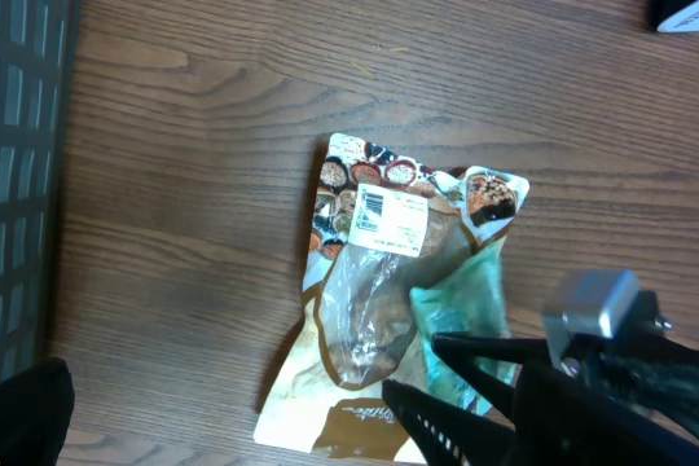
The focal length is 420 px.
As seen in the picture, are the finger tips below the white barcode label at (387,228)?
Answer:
Yes
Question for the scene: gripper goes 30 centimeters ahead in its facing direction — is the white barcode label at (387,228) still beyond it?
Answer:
No
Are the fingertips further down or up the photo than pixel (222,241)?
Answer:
Down
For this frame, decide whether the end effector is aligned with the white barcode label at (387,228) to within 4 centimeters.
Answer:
No
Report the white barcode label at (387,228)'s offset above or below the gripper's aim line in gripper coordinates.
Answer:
4.5 centimeters down
